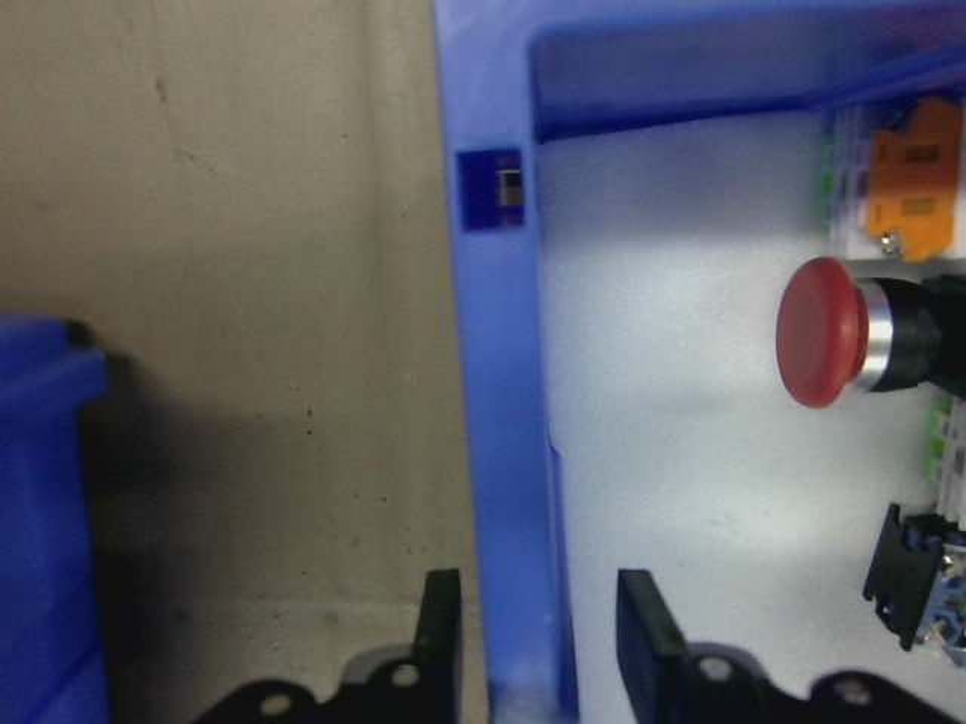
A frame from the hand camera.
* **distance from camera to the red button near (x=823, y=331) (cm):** 20
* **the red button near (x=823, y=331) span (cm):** 5
